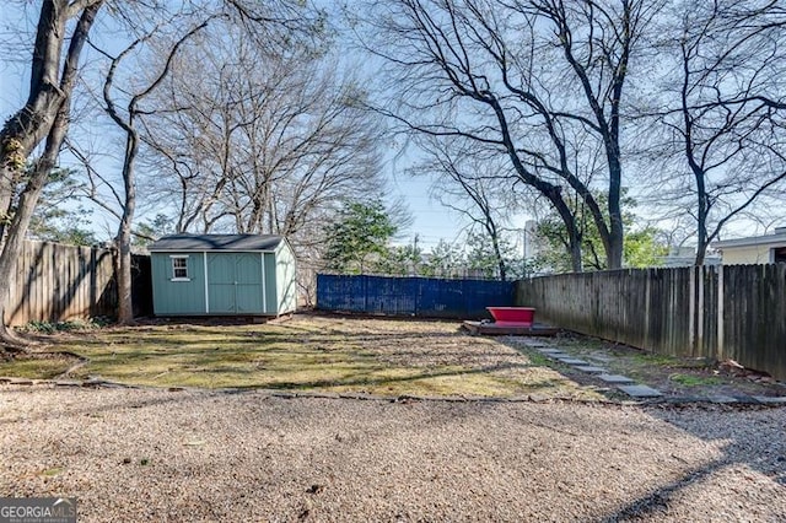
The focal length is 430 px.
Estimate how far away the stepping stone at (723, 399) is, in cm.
383.6
